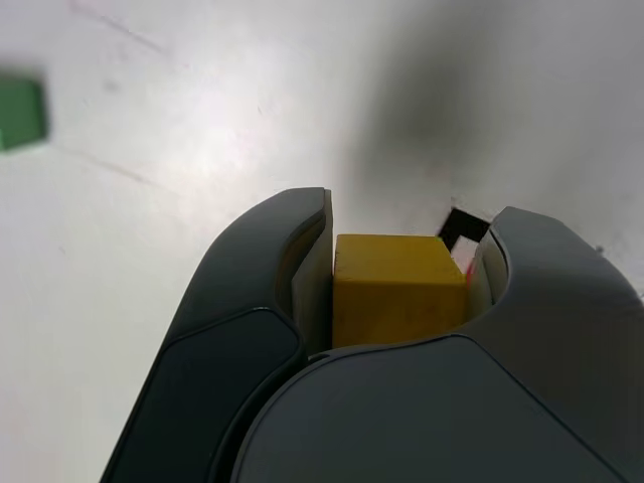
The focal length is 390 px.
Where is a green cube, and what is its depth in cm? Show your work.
Location: (19, 113)
Edges: (24, 71), (24, 146)
Size in the image = 146 − 71 = 75 px
Actual size ≈ 4.8 cm
Distance = focal length × actual size ÷ size in the image = 390 × 4.8 ÷ 75 = 25.0 cm
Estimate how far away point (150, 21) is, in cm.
24.6
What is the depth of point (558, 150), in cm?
27.9
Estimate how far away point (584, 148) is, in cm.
27.9
